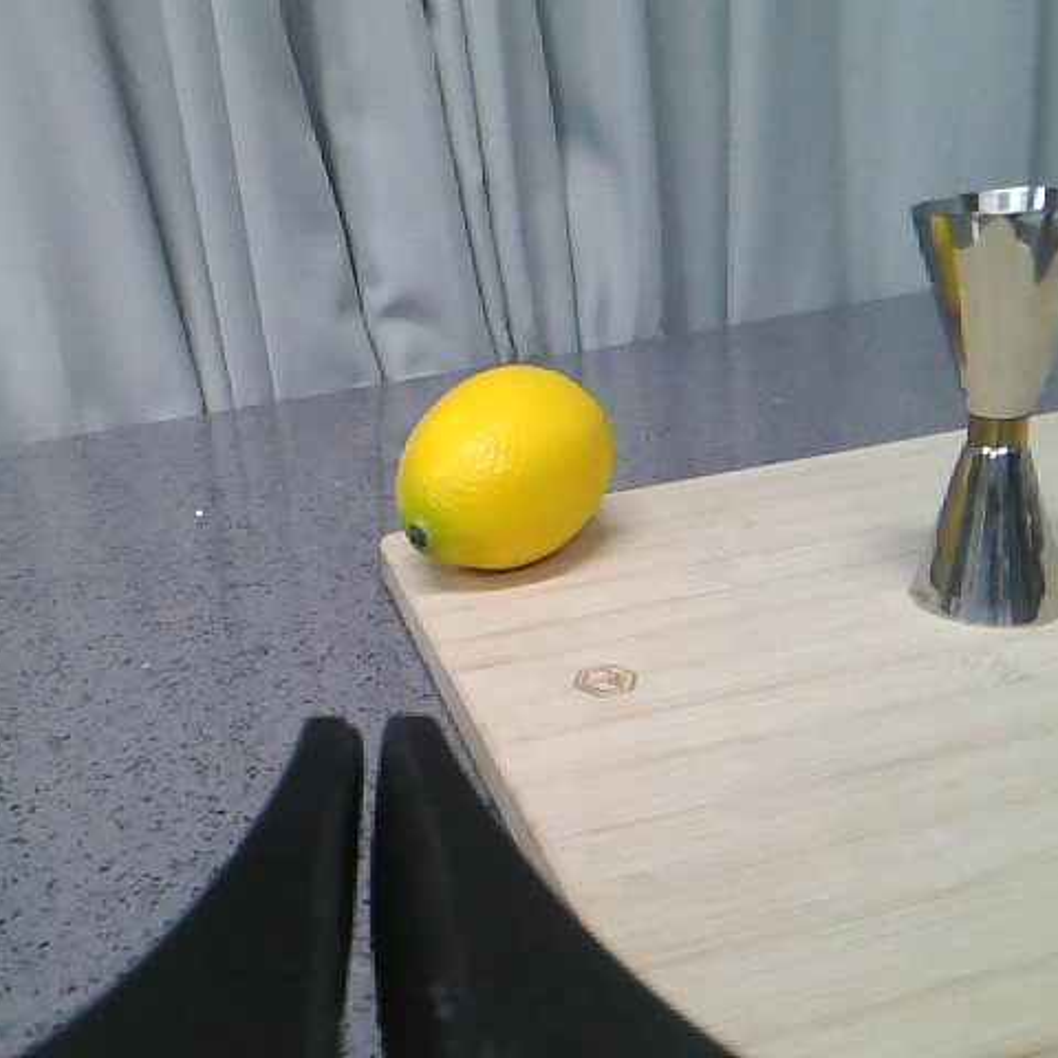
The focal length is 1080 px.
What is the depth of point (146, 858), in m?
0.283
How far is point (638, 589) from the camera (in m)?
0.354
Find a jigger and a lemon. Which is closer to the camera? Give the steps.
Jigger: pixel (997, 408), depth: about 29.6 cm
Lemon: pixel (505, 468), depth: about 34.8 cm
Compare the depths: 29.6 < 34.8
Closer: jigger
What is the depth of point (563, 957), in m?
0.072
